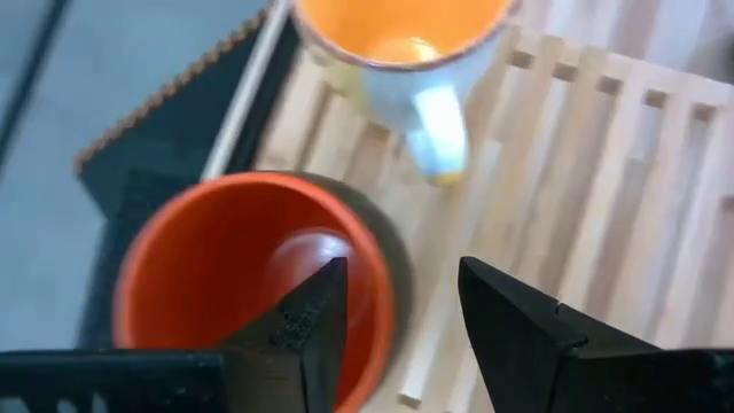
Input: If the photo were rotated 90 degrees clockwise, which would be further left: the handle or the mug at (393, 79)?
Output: The handle.
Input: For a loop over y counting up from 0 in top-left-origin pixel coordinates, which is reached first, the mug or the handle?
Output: The mug.
